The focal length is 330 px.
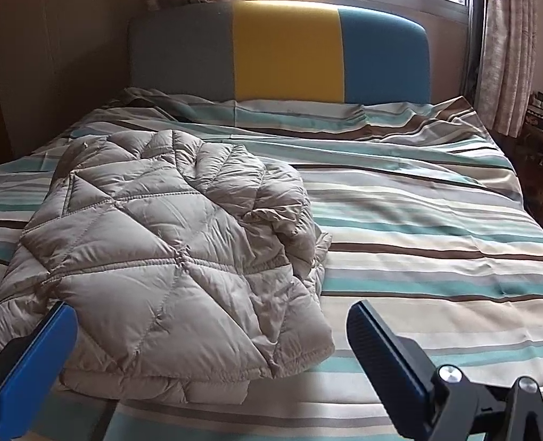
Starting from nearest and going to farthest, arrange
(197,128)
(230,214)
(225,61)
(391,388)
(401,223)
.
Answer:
(391,388) < (230,214) < (401,223) < (197,128) < (225,61)

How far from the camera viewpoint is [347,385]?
26.9cm

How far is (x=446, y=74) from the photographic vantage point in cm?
142.5

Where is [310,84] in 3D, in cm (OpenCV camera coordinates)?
(15.4, -48.3, 111.2)

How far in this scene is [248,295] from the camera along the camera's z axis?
0.745 ft

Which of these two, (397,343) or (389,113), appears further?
(389,113)

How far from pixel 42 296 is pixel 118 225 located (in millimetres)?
80

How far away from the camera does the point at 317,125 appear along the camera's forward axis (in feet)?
3.566

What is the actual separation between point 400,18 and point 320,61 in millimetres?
456

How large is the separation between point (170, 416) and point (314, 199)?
0.403 metres

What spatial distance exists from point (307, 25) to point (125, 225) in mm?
1108

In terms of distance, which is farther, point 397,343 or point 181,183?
point 181,183

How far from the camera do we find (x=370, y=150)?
2.841 ft

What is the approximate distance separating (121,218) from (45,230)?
7.4 cm

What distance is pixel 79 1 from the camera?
1117 mm

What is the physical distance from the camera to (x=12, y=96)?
1.335 meters

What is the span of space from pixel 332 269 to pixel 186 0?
118.9cm

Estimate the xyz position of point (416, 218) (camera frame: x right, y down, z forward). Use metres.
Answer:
(0.244, -0.003, 0.514)

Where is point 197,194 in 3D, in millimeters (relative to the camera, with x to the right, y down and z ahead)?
(-63, -22, 276)

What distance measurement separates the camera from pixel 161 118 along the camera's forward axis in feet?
3.191

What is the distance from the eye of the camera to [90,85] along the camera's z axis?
1.362 meters

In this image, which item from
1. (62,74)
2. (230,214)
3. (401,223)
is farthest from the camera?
(62,74)

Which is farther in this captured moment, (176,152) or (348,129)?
(348,129)
